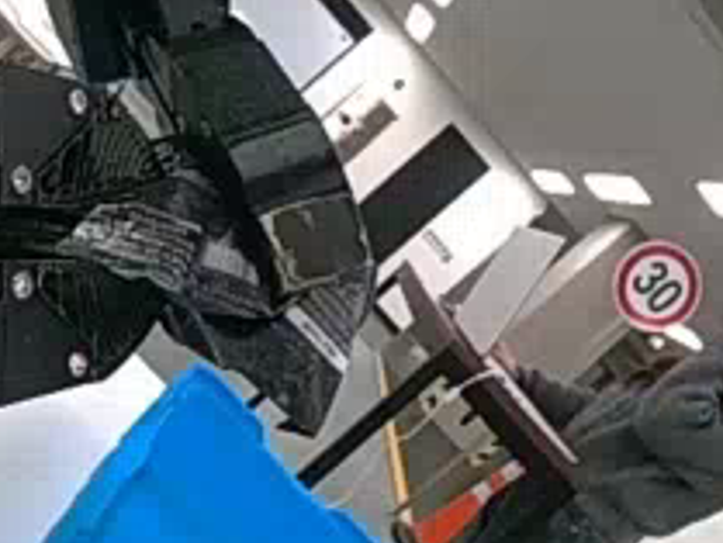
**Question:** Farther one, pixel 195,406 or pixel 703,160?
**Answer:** pixel 703,160

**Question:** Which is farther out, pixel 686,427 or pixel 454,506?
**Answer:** pixel 454,506

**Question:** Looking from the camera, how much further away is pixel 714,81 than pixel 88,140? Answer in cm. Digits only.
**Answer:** 341

